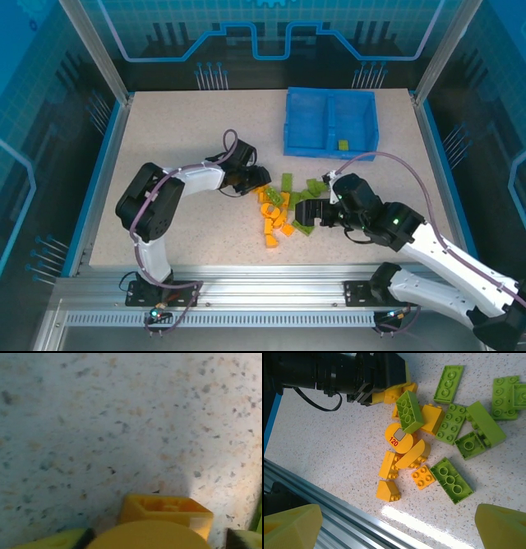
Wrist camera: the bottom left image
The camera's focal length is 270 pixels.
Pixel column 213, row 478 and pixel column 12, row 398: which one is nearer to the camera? pixel column 12, row 398
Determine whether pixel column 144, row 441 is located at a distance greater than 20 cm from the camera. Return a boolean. false
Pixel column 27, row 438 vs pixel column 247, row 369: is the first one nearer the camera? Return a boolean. true
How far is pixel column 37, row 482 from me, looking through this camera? 8.5 cm
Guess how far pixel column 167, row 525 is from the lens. 7.9 cm
